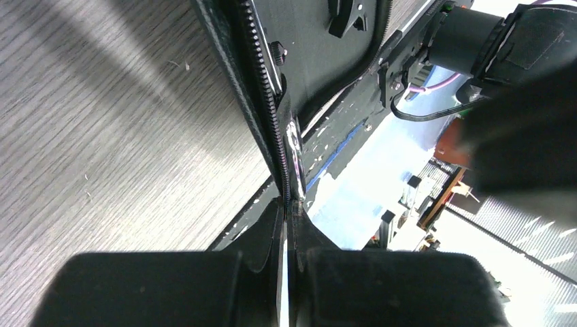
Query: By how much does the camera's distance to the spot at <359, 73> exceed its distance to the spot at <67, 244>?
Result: 12.1 centimetres
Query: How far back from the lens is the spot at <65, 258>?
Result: 14.9 centimetres
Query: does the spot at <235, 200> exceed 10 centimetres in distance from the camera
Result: Yes
